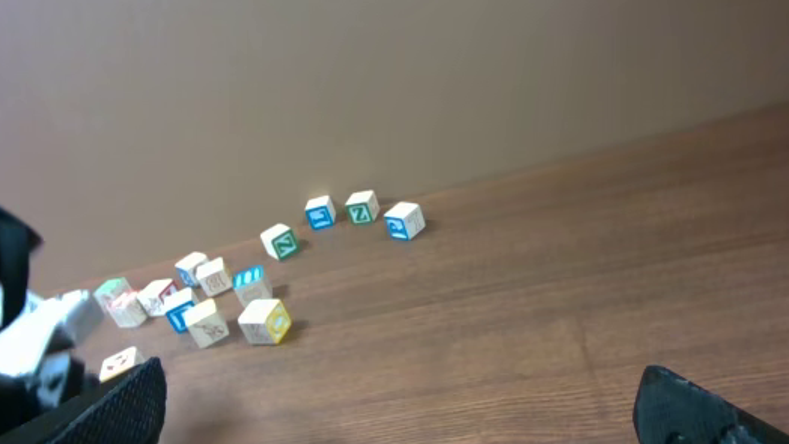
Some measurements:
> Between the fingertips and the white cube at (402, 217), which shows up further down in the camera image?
the fingertips
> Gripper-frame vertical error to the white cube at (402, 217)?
down 15.5 cm
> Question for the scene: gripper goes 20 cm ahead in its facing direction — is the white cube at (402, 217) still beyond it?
yes
